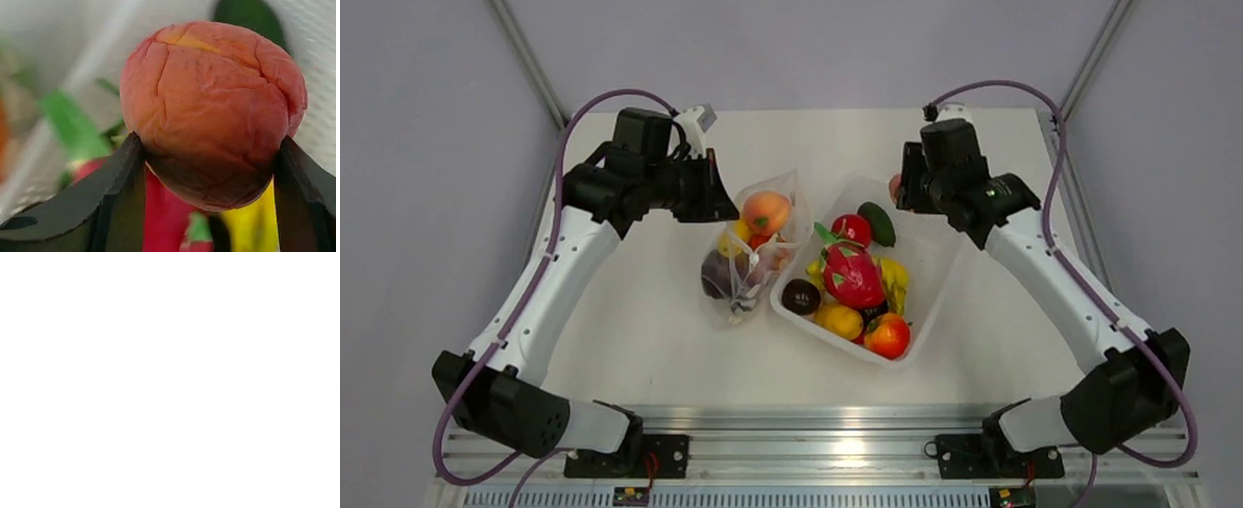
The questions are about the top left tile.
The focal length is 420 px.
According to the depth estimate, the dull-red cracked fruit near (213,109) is 0.122m from the camera.
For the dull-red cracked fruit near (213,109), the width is 0.057m.
